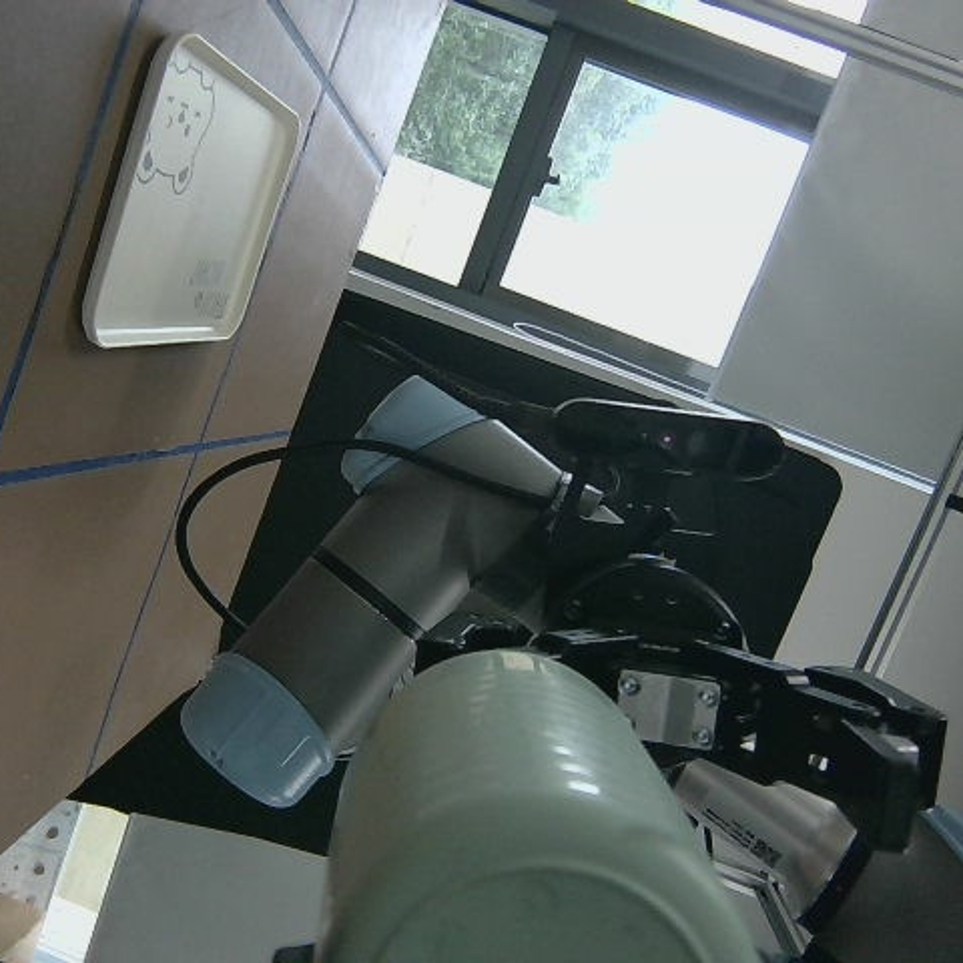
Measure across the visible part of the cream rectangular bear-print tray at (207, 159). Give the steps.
Physical span ~ 22.3 cm
Edges: (153, 344), (235, 67)
Span in pixels = sqrt((235 - 153)**2 + (344 - 67)**2) = 289 px
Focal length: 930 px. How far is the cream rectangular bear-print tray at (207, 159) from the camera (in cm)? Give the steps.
Depth = focal length * physical span / span in pixels = 930 * 22.3 / 289 = 71.8 cm
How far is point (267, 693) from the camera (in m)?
0.46
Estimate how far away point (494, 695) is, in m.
0.16
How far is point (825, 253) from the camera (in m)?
2.36
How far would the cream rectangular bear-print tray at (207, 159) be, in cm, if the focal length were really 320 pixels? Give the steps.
Depth = focal length * physical span / span in pixels = 320 * 22.3 / 289 = 24.7 cm
